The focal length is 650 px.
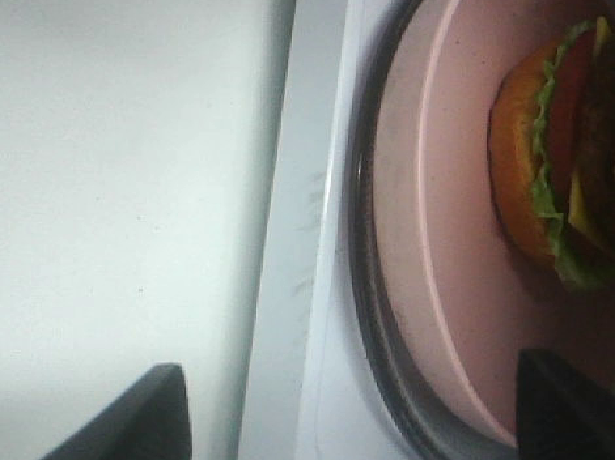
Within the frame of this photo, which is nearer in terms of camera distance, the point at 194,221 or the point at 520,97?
the point at 194,221

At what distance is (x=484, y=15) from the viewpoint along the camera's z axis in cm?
26.6

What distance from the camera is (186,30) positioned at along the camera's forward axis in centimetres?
22.3

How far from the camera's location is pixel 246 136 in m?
0.242

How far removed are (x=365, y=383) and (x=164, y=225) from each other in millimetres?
91

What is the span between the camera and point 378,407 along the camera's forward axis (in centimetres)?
24.1

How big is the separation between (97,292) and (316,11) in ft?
0.404

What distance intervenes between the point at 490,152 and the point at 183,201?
134mm

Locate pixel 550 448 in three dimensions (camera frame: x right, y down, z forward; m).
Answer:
(0.040, 0.036, 0.107)

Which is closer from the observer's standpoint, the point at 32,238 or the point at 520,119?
the point at 32,238

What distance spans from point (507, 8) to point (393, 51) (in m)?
0.077

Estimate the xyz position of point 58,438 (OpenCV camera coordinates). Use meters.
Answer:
(-0.030, 0.026, 0.083)

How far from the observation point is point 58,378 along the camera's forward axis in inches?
7.81

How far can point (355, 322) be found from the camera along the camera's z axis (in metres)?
0.230

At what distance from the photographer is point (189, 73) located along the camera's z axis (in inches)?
8.84

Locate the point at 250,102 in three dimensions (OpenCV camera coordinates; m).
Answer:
(-0.021, -0.047, 0.243)

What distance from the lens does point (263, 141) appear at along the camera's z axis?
248 mm

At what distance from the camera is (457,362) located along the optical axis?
0.211 meters

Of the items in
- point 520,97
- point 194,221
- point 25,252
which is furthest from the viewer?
point 520,97

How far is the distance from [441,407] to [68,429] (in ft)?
0.622

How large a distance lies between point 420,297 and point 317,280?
0.109ft

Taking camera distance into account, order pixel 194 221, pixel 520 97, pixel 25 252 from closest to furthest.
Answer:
pixel 25 252 → pixel 194 221 → pixel 520 97

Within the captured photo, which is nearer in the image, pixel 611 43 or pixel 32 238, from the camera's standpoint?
pixel 32 238
